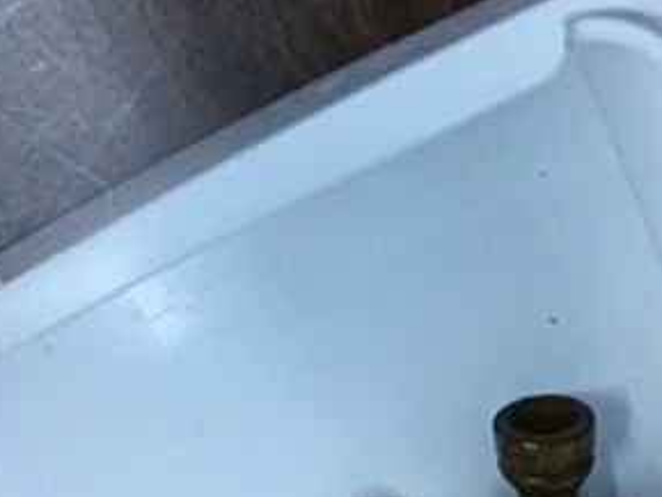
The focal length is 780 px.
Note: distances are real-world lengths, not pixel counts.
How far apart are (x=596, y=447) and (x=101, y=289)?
7.7cm

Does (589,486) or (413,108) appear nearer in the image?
(413,108)

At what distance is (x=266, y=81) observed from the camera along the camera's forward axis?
0.321ft

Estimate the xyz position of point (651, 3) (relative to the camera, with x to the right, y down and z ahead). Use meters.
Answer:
(0.023, -0.018, 0.052)

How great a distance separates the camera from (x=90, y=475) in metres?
0.12

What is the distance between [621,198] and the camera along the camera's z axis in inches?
3.73

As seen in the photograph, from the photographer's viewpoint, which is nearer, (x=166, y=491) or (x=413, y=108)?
(x=413, y=108)

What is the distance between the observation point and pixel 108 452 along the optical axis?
115 millimetres

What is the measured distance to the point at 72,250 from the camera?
0.06 m

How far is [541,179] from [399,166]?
0.71 inches

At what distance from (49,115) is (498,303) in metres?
0.07

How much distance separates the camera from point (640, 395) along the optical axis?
4.09 inches

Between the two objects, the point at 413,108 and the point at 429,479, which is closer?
the point at 413,108

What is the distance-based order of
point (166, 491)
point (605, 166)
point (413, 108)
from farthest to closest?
1. point (166, 491)
2. point (605, 166)
3. point (413, 108)

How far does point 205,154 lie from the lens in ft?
0.24

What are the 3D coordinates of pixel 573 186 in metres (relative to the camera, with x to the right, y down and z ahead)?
(0.031, -0.008, 0.095)

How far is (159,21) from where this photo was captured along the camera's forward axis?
0.317 ft

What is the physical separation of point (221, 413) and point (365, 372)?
0.073 feet

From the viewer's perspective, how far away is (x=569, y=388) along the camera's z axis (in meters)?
0.10

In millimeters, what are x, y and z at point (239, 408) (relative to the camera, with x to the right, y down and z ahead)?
(-13, 23, 110)

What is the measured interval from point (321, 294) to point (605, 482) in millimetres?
52

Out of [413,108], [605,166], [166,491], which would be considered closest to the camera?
[413,108]

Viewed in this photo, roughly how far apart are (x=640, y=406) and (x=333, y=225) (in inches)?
2.01
